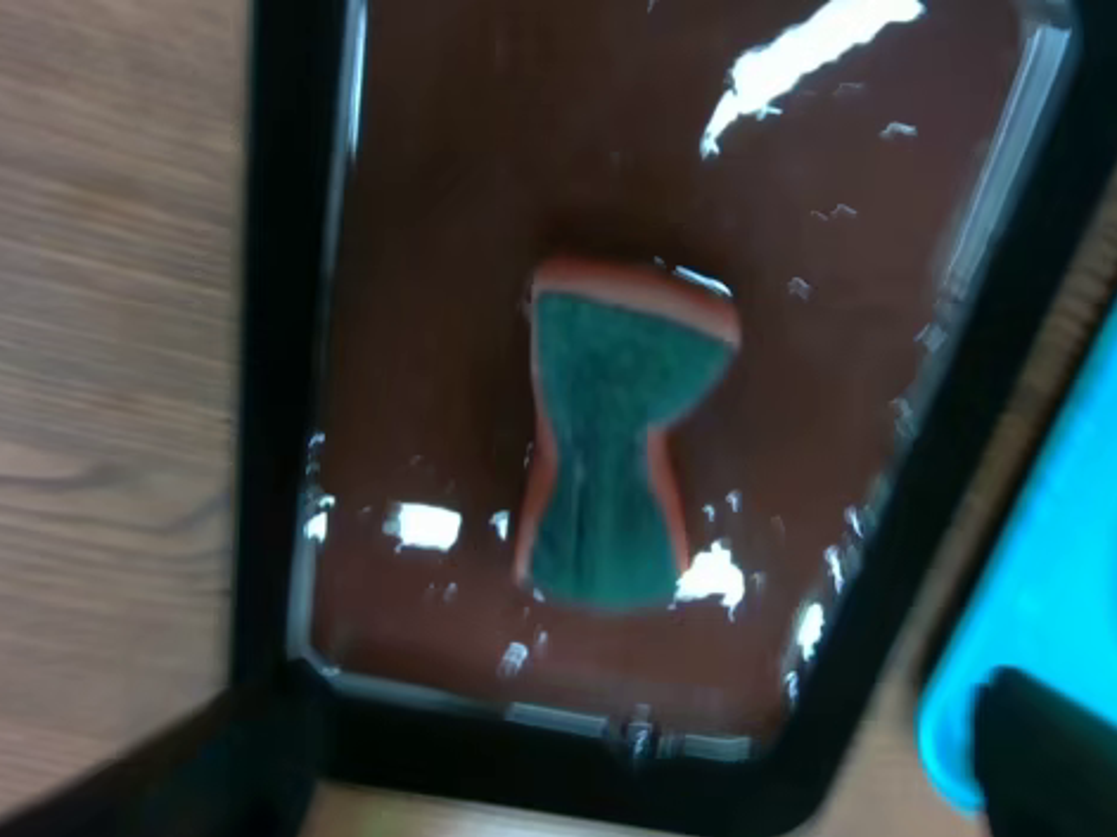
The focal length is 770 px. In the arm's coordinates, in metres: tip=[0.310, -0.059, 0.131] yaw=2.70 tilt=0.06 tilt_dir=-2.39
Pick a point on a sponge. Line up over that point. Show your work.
Sponge: pixel (634, 333)
Where the gripper would land: (638, 390)
Offset right in the picture ≈ -0.001 m
Offset up in the picture ≈ 0.015 m
Picture right, in the arm's axes = (cos(yaw), sin(yaw)) = (cos(2.70), sin(2.70)) = (-0.904, 0.427)
Picture up, in the arm's axes = (-sin(yaw), cos(yaw)) = (-0.427, -0.904)
Move = offset right × picture right + offset up × picture up = -0.001 × (-0.904, 0.427) + 0.015 × (-0.427, -0.904) = (-0.006, -0.014) m
New position = tip + move = (0.310, -0.059) + (-0.006, -0.014) = (0.304, -0.073) m
Distance to move = √((-0.006)² + (-0.014)²) = 0.015 m
Lined up before the move (within 0.02 m)? 0.015 < 0.02, so yes
